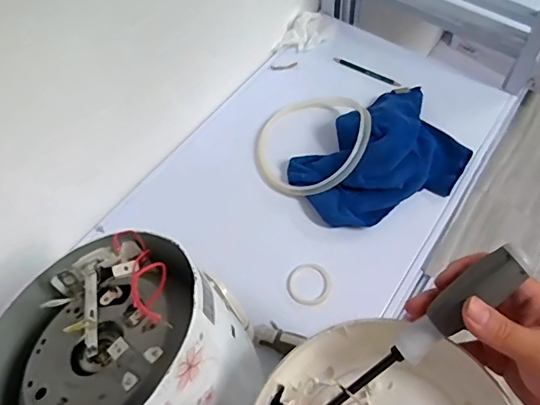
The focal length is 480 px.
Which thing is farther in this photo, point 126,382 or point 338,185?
point 338,185

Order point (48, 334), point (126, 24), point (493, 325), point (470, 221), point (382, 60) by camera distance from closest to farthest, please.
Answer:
1. point (493, 325)
2. point (48, 334)
3. point (126, 24)
4. point (382, 60)
5. point (470, 221)

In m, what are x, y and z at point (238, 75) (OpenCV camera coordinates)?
(-0.056, -0.233, 0.862)

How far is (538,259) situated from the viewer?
68.22 inches

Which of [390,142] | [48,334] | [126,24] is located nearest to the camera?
[48,334]

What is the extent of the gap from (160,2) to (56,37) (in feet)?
0.555

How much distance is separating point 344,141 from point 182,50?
328 mm

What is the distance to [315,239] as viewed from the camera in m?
0.682

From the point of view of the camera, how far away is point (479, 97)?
858mm

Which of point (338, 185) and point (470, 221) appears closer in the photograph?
point (338, 185)

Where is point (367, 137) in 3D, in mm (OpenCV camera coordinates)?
(143, -96, 686)

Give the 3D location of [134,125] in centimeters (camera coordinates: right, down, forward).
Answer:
(-22.4, -13.2, 81.7)

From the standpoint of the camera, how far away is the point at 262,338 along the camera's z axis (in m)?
0.608

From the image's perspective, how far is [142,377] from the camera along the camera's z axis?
424 mm

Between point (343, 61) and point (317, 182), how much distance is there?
28.2 centimetres

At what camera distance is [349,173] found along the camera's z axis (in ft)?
2.261

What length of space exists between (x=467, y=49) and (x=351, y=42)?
0.213 meters

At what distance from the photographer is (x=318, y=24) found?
2.969 ft

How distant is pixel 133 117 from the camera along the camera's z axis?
81.5cm

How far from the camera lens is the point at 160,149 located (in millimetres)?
834

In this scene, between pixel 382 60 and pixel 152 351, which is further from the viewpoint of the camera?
pixel 382 60

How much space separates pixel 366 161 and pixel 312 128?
0.133 metres

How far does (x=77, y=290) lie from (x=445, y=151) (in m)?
0.545
